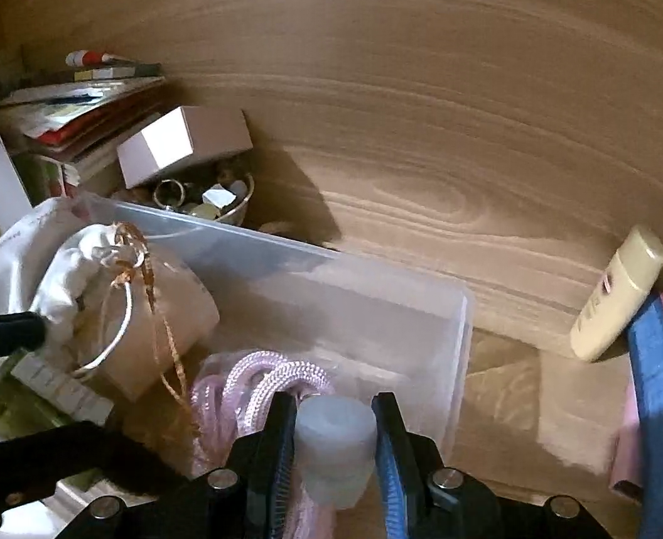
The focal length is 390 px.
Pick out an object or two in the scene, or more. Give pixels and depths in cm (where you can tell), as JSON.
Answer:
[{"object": "cream tube", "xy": [619, 295], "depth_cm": 19.3}, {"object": "white drawstring pouch", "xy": [129, 301], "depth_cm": 15.2}, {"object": "pale frosted bottle", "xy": [336, 449], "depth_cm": 9.7}, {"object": "dark green bottle", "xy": [22, 396], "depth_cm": 10.0}, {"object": "pink cord", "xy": [261, 389]}, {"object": "clear plastic bin", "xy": [452, 358]}]

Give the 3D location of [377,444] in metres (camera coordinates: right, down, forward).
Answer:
(0.013, 0.049, 0.100)

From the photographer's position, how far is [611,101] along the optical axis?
6.83 inches

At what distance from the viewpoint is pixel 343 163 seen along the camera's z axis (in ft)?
0.90

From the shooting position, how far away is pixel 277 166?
0.959 ft

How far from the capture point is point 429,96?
0.731 feet

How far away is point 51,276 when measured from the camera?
0.14 meters

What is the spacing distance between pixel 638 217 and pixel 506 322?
0.13 metres

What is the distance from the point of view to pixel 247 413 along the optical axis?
171 millimetres

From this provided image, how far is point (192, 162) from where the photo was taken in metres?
0.24

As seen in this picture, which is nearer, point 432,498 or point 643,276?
point 432,498

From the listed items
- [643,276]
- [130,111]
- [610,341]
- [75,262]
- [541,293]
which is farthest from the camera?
[541,293]

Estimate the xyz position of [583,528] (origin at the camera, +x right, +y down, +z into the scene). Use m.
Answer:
(0.051, 0.050, 0.052)

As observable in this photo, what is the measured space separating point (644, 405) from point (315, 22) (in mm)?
308

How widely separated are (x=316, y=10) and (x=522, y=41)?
0.13m

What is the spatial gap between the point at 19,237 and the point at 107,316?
0.07 meters

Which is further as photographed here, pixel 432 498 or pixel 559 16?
pixel 559 16

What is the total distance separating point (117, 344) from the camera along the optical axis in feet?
0.50
